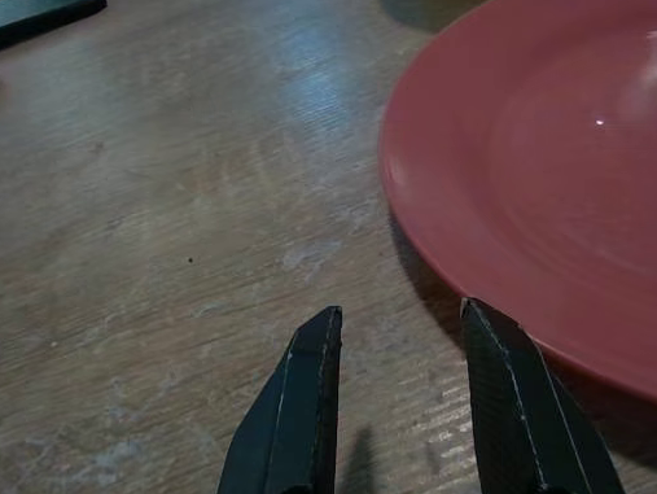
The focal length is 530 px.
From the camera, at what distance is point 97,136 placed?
29.8 centimetres

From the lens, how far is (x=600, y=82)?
0.649 ft

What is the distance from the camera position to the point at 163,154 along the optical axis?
26.4cm

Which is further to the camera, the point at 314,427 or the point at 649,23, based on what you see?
the point at 649,23

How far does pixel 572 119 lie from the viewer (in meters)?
0.188

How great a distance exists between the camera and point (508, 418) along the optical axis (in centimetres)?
7.6

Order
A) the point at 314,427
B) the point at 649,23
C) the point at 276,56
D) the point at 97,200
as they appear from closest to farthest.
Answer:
the point at 314,427 → the point at 649,23 → the point at 97,200 → the point at 276,56

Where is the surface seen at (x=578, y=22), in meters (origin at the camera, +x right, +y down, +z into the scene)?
(0.108, -0.097, 0.222)

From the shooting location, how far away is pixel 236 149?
9.75 inches

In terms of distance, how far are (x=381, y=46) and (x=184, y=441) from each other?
0.217 m

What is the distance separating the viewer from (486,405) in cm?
8.7

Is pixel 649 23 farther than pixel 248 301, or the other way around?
pixel 649 23

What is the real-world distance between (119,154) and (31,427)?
149 mm

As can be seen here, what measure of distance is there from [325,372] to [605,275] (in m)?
0.094

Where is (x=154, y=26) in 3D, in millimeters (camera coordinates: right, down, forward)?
(-126, -161, 394)

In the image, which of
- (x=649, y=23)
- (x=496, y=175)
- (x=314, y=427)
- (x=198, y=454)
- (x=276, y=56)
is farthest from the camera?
(x=276, y=56)

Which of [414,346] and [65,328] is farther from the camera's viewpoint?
[65,328]

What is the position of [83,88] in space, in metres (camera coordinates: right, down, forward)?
(-0.157, -0.102, 0.350)

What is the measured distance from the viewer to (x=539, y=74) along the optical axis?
0.209 metres

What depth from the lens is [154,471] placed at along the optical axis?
0.147m

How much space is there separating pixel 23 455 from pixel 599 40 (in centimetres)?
25.9

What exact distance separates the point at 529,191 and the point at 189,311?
4.78 inches

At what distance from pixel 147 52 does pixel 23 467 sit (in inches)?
11.17
